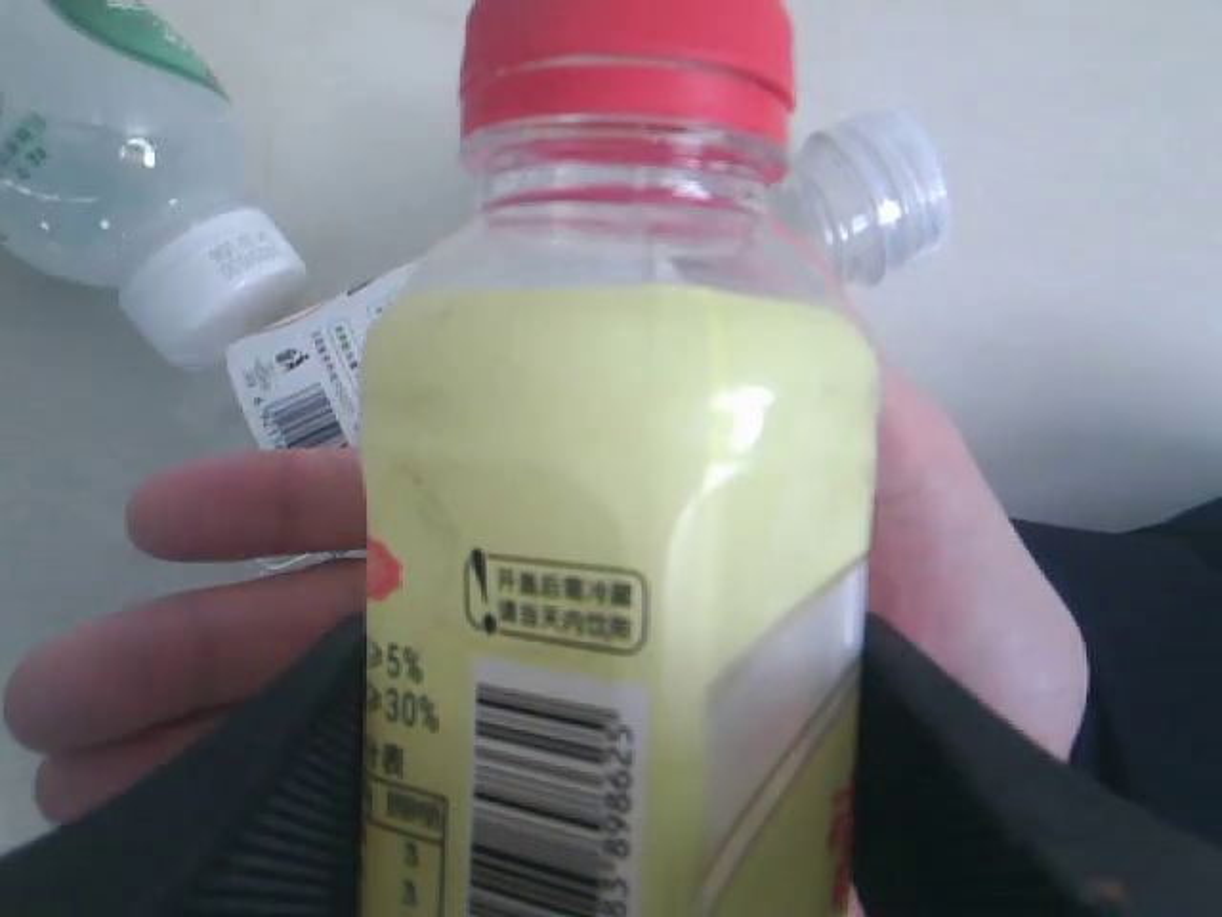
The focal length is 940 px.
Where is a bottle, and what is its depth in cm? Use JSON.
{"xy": [617, 444], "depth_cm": 8.1}
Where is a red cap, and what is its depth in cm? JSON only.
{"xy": [711, 62], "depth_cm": 9.3}
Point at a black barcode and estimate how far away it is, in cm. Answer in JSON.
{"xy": [302, 421], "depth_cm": 20.2}
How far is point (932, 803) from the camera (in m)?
0.087
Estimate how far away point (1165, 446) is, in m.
0.279
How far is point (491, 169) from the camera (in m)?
0.099
